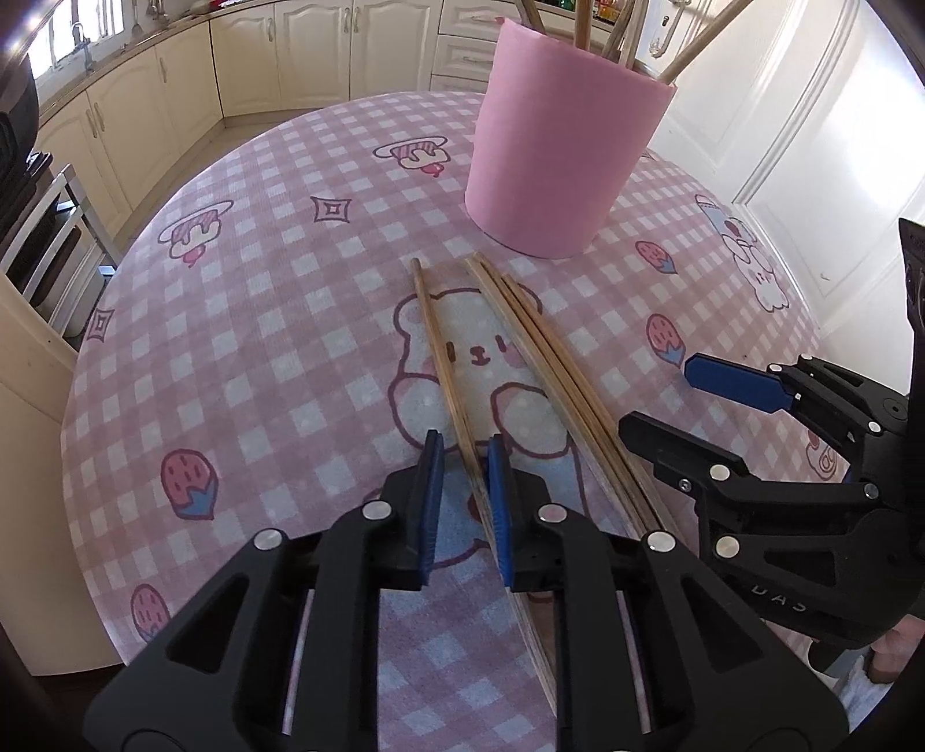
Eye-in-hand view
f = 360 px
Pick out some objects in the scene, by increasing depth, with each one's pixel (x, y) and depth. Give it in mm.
pink cup: [561, 128], 117 mm
wooden chopstick: [642, 490], 125 mm
wooden chopstick: [591, 439], 132 mm

